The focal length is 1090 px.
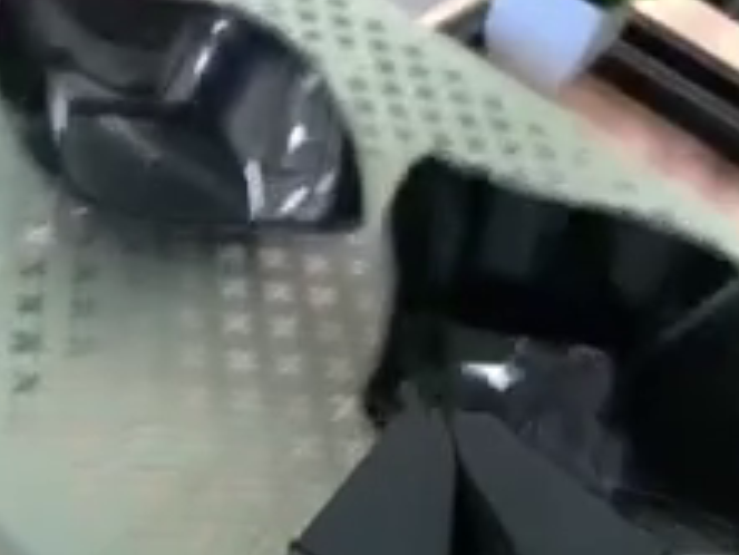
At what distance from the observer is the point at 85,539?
0.20 m

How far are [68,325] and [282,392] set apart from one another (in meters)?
0.05

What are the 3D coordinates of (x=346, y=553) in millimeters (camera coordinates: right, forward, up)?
(-2, 73, -19)

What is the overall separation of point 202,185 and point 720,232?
168 millimetres

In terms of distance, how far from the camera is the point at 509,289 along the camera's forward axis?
0.869 ft

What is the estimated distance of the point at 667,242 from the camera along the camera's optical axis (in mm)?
263

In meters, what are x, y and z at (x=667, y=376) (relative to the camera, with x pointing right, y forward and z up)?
(0.069, 0.252, -0.023)

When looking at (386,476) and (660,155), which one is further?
(660,155)

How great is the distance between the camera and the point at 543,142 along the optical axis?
34.2cm

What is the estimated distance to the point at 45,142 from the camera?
0.24 metres

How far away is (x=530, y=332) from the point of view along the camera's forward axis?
0.27 metres

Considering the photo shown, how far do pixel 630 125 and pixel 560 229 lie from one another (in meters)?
0.42

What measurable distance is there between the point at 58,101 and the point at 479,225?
102 mm

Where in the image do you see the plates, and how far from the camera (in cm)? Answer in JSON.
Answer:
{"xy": [175, 108], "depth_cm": 27.0}

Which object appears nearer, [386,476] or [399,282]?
[386,476]

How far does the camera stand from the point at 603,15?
0.61 meters

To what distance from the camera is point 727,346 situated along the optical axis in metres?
0.25

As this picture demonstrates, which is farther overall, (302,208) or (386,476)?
(302,208)
